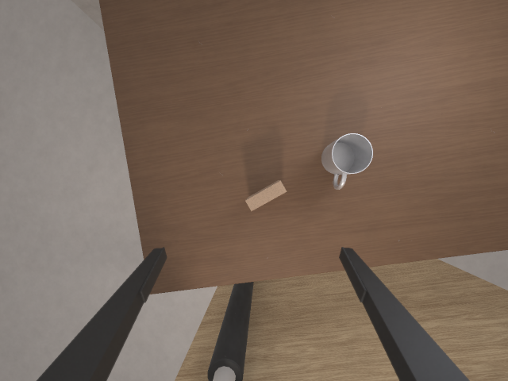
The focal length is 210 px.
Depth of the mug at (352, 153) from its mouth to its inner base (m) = 0.082
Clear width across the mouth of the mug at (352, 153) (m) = 0.077
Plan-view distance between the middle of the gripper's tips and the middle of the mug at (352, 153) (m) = 0.206
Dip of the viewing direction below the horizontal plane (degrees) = 86
